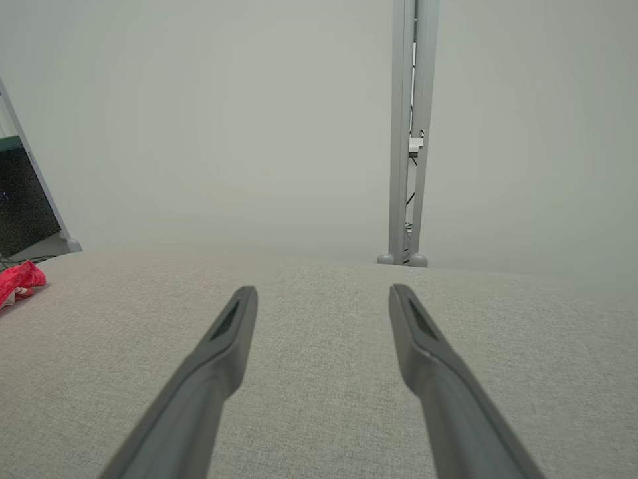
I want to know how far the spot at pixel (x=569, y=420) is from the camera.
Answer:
0.214 m
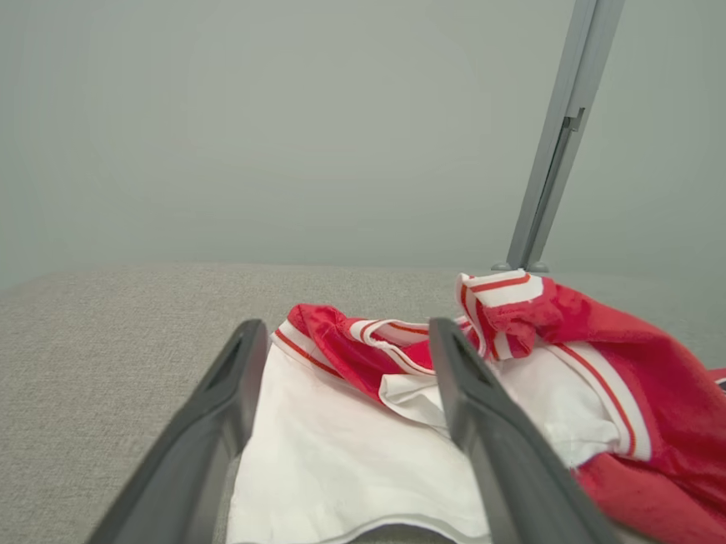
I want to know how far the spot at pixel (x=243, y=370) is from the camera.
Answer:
0.084 m
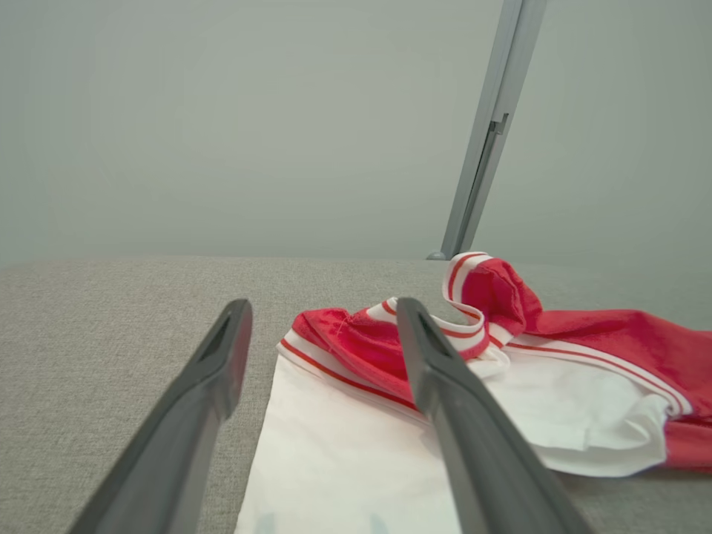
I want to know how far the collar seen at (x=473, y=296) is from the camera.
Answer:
0.245 m
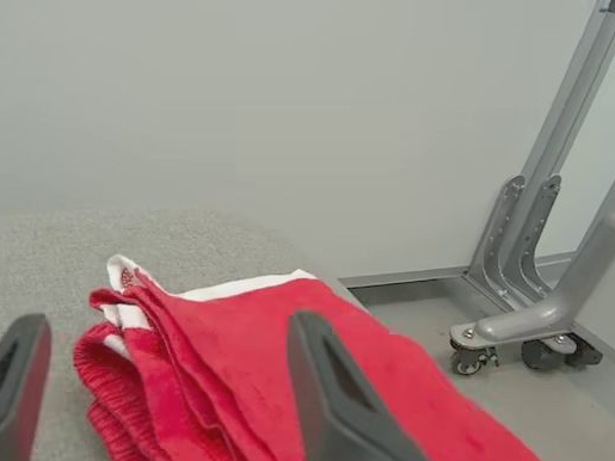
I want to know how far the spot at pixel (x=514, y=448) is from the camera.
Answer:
0.231 m
